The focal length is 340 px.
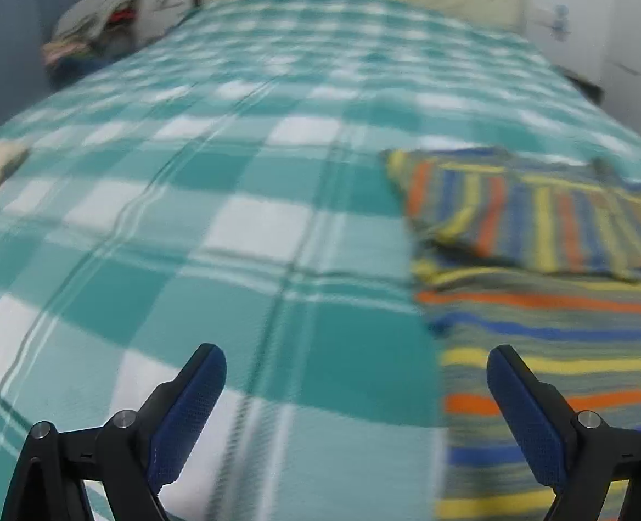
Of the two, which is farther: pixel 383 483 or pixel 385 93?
pixel 385 93

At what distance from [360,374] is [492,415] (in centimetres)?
6.8

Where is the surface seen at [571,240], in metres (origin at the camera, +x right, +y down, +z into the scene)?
(0.205, -0.016, 0.221)

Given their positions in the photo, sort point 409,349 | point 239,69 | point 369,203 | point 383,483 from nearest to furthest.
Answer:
point 383,483
point 409,349
point 369,203
point 239,69

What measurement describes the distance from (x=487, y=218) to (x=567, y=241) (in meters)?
0.075

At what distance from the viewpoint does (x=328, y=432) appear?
0.454 ft

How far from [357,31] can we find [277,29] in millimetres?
299

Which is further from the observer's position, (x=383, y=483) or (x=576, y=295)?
(x=576, y=295)

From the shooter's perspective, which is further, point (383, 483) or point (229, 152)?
point (229, 152)

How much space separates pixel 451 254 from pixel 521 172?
17.2 cm

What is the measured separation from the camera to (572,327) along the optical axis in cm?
16.3

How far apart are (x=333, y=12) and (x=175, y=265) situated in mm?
1316

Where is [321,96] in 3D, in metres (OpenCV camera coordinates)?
(-0.002, -0.233, 0.443)

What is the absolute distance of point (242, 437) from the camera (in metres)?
0.135

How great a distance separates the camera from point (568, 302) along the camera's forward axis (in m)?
0.176

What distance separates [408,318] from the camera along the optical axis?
0.601ft

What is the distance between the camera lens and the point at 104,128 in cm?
40.9

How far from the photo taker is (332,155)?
31.2 centimetres

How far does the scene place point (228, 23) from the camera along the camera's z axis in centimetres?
111.3

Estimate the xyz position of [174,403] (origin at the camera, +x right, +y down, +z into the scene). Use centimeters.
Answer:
(-3.9, 3.8, 7.9)

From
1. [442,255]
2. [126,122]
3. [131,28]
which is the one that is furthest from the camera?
[131,28]

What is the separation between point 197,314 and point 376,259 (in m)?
0.116

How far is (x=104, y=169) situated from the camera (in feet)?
1.022
